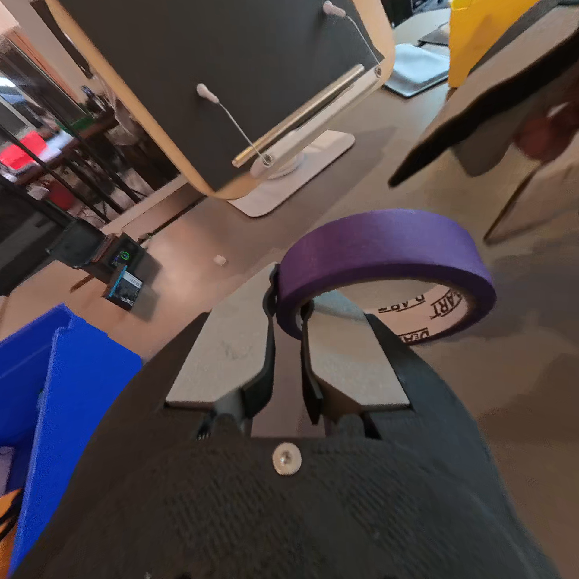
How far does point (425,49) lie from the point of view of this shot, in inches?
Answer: 20.1 inches
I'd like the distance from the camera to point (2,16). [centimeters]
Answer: 273.1 centimeters
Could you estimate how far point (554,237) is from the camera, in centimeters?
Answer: 21.0 centimeters
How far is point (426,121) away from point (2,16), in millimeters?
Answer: 5030 millimeters
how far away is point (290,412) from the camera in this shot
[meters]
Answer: 0.202 meters
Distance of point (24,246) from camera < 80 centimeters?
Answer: no
